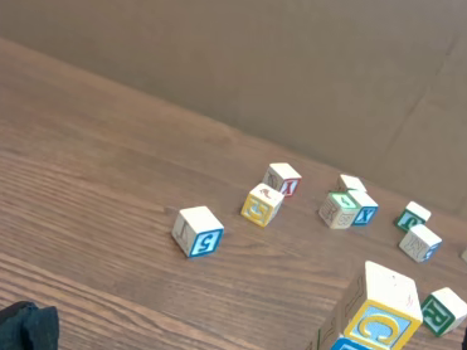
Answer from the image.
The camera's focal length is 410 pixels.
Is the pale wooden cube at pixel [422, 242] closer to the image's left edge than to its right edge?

No

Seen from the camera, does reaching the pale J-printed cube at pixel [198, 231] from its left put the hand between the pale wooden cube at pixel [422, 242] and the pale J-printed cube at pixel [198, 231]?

No

